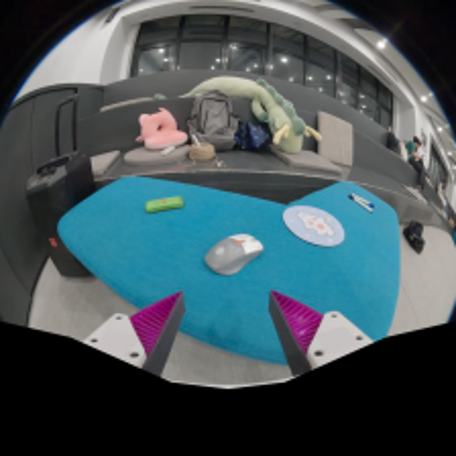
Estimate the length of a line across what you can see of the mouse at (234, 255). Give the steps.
Actual size ≈ 5.9 cm
Endpoints: (223, 240), (242, 265)
Size in the image = sqrt((242 - 223)^2 + (265 - 240)^2) = 31 px
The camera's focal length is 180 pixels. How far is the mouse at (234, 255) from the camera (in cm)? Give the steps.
Distance = focal length * actual size / size in the image = 180 * 5.9 / 31 = 34.3 cm
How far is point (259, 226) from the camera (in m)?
0.460
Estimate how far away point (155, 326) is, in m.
0.099
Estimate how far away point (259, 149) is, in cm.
125.7
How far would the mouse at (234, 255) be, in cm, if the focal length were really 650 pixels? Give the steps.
Distance = focal length * actual size / size in the image = 650 * 5.9 / 31 = 123.7 cm
